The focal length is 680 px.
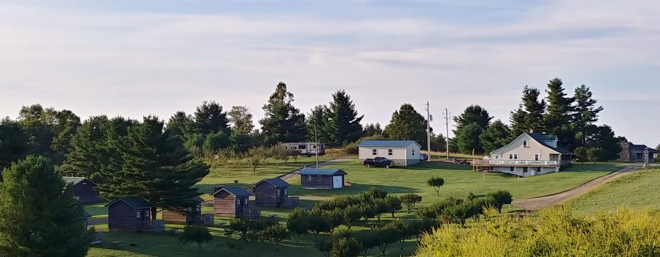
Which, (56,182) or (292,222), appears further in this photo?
(292,222)

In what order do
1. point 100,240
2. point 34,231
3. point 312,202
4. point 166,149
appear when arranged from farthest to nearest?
point 312,202 → point 166,149 → point 100,240 → point 34,231

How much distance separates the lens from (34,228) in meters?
41.3

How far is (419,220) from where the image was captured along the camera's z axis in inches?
2266

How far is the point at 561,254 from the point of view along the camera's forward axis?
2428 cm

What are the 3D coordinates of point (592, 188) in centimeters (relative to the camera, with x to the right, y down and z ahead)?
(2880, 655, 7475)

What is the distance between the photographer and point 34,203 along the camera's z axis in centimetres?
4222

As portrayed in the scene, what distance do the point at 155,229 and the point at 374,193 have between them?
22540 mm

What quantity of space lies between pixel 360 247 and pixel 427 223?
36.1ft

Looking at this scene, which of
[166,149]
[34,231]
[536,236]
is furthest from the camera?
[166,149]

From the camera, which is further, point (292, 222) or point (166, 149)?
point (166, 149)

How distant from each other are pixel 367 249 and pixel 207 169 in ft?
104

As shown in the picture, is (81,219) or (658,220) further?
(81,219)

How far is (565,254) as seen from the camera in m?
24.2

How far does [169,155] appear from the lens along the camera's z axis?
6303 centimetres

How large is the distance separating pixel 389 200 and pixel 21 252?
1345 inches

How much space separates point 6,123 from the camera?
70375 mm

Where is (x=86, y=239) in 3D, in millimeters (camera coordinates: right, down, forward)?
(-15009, 6814, 42125)

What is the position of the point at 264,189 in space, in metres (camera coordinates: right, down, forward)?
(-7.27, 6.71, 75.62)

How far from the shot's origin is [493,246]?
76.5 ft

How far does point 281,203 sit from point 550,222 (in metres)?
49.6

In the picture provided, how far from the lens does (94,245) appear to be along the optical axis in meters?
49.4

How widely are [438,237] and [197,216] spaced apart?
40.8 m
